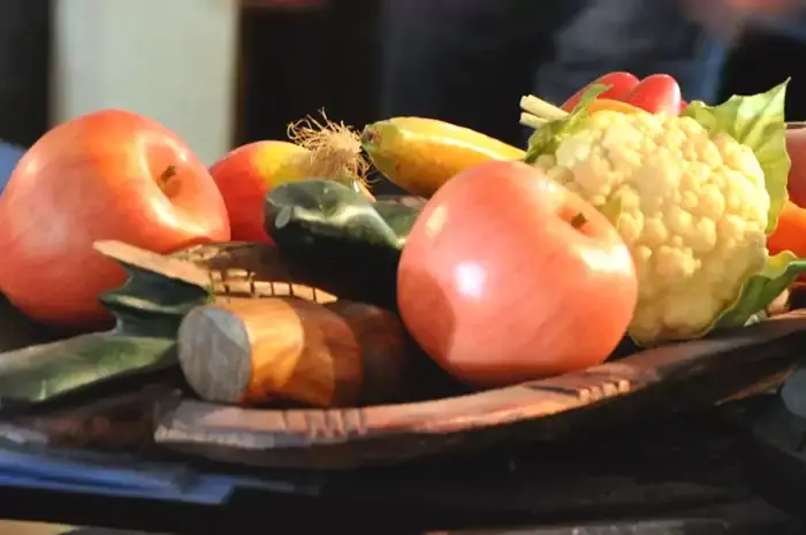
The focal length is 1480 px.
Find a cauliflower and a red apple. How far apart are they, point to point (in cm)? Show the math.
Cauliflower: pixel (673, 209), depth ~ 60.6 cm
Red apple: pixel (515, 277), depth ~ 53.5 cm
Difference across the image ~ 7.5 cm
Depth difference = 60.6 - 53.5 = 7.1 cm
Straight-line distance = sqrt(difference across the image**2 + depth difference**2) = sqrt(7.5**2 + 7.1**2) = 10.3 cm
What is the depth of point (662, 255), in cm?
60.4
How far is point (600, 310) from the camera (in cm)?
54.5
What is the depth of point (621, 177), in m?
0.608
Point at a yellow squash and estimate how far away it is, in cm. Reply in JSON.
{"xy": [428, 151], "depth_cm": 68.6}
